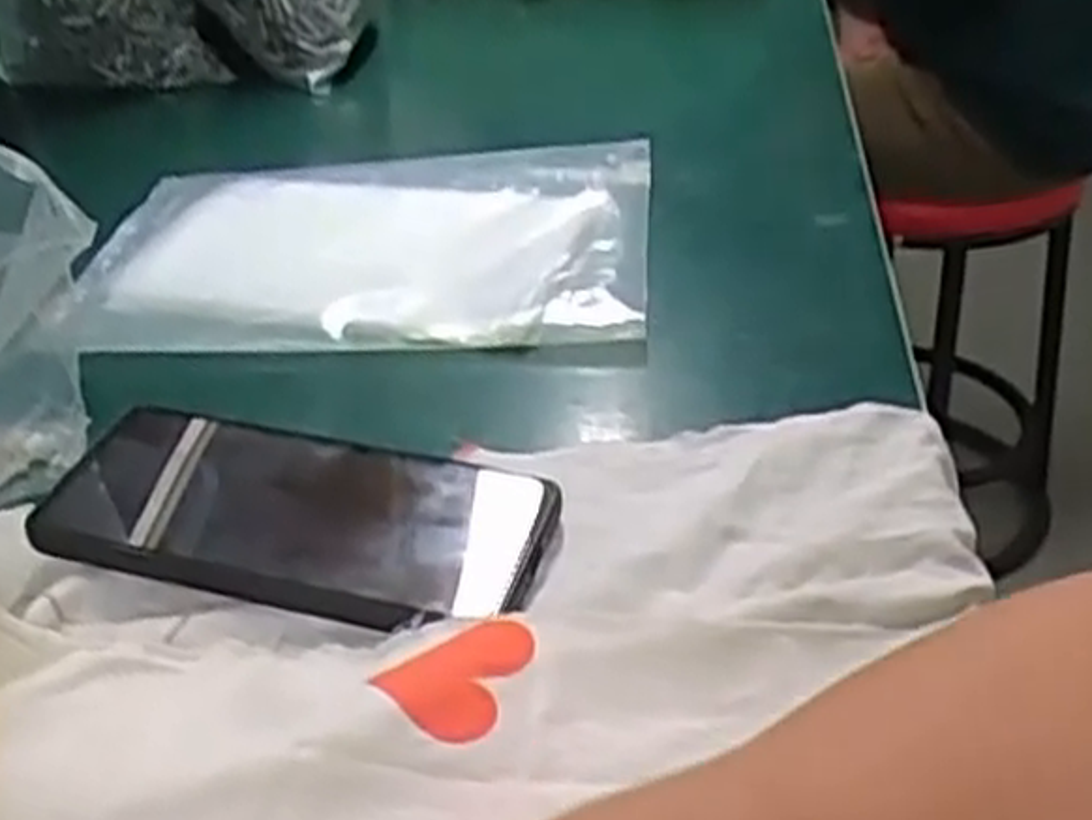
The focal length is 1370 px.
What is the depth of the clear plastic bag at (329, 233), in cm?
63.2
